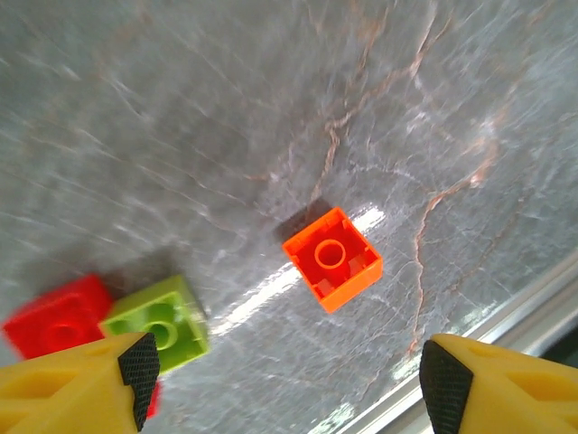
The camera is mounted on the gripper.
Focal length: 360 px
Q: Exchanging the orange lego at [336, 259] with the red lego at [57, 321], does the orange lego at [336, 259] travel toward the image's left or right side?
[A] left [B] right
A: [A] left
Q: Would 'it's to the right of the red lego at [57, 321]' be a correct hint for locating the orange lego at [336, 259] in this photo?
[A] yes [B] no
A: [A] yes
